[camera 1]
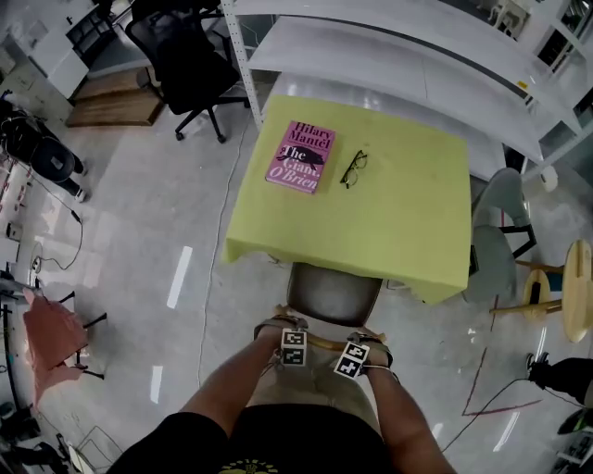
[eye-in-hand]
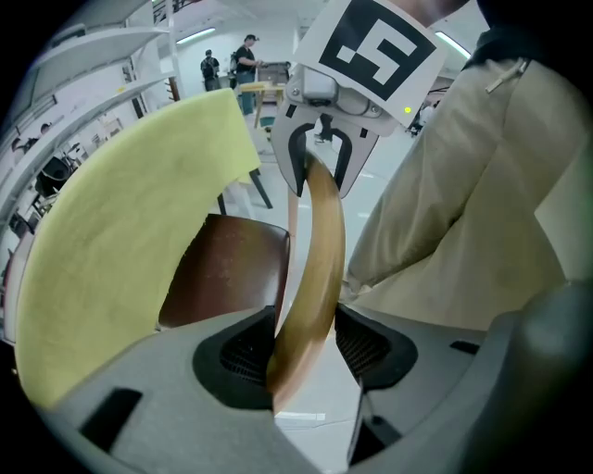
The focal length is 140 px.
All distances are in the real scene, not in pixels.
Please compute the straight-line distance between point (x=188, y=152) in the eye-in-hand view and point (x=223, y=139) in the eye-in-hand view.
132mm
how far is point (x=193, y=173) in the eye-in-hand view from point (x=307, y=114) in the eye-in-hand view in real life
263mm
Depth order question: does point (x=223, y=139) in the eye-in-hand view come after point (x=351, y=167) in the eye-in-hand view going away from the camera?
Yep
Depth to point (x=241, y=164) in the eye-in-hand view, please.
413mm
